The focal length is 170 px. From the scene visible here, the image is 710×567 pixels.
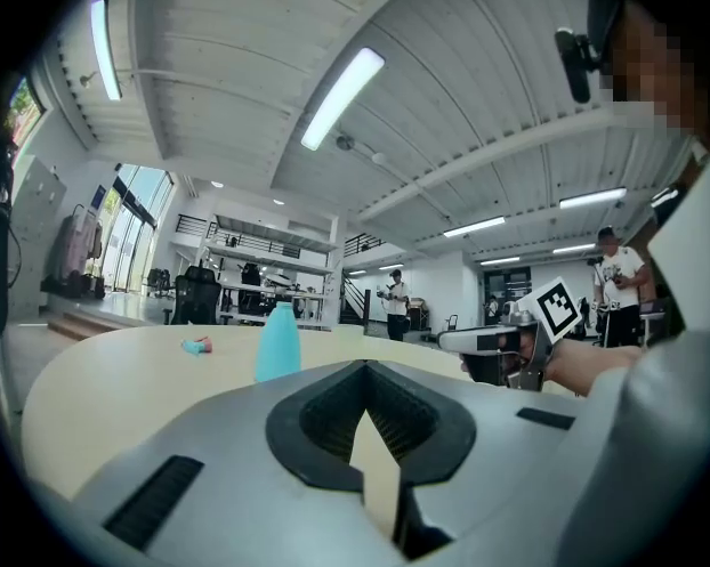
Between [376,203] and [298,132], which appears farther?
[376,203]

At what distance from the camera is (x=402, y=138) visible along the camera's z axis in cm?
170.2

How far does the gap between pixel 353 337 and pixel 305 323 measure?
234.8 centimetres

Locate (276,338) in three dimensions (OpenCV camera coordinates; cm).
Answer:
(-13.2, 9.3, 27.2)

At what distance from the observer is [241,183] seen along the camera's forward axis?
2.396 meters

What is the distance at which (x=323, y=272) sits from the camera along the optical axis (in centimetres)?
292.8

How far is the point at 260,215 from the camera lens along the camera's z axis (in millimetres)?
7025

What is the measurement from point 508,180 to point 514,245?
3.176m

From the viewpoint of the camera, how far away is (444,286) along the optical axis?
4.970 meters

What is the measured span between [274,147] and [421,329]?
5.754 m

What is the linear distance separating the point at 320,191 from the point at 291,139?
3.874ft

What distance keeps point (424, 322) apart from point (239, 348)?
18.398ft

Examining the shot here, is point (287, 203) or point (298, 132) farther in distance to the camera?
point (287, 203)

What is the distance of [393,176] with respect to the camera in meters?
2.410

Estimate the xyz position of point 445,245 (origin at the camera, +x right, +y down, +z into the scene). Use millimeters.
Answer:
(2698, -1117, 4672)

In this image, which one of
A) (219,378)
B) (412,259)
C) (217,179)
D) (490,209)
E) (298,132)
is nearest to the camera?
(219,378)

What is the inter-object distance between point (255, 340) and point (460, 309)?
5363 mm

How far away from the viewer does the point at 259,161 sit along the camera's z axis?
7.150 ft

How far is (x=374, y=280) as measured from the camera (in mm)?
6390

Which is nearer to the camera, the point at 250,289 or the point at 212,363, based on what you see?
the point at 212,363

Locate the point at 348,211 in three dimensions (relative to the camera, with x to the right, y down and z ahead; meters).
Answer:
(-0.145, -1.592, 3.618)

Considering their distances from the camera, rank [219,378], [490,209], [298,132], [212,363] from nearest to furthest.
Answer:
[219,378]
[212,363]
[298,132]
[490,209]

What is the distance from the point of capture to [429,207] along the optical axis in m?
3.046
